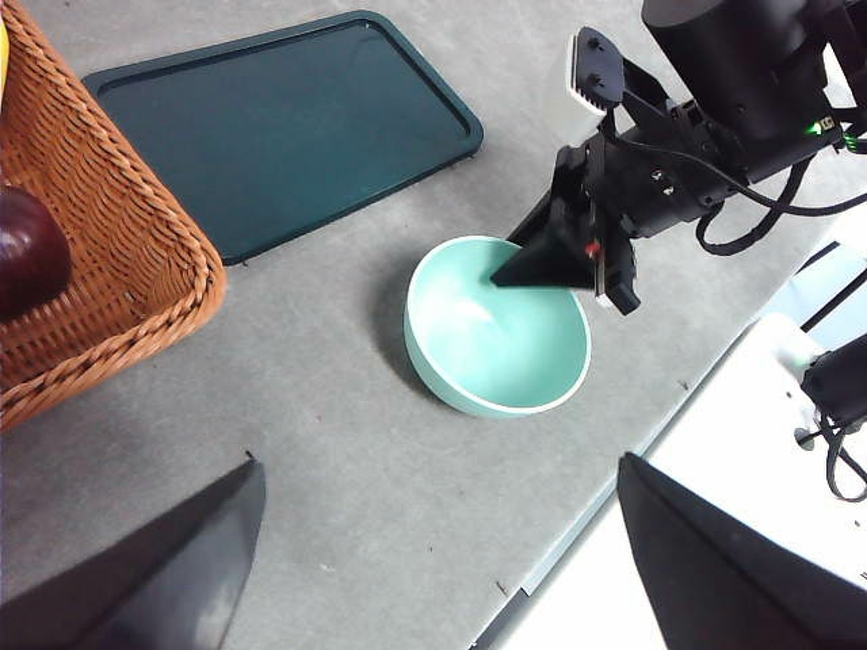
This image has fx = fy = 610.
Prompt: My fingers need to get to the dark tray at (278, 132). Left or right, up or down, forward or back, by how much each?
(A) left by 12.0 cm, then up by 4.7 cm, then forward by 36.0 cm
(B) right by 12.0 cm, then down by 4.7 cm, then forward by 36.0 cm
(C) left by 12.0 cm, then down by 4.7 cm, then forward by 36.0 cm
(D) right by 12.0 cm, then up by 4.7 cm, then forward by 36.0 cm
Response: (A) left by 12.0 cm, then up by 4.7 cm, then forward by 36.0 cm

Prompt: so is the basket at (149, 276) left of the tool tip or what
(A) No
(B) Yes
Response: (B) Yes

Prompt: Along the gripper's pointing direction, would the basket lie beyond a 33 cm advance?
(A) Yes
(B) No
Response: (B) No

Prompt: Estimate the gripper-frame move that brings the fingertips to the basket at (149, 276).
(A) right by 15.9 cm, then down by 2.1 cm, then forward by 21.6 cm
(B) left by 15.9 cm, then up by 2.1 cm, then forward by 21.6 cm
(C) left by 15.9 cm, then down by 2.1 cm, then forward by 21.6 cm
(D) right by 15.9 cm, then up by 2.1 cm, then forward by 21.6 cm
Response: (C) left by 15.9 cm, then down by 2.1 cm, then forward by 21.6 cm

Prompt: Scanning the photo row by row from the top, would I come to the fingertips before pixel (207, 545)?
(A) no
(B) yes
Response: (B) yes

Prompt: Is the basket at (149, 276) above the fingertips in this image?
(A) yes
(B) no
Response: (A) yes

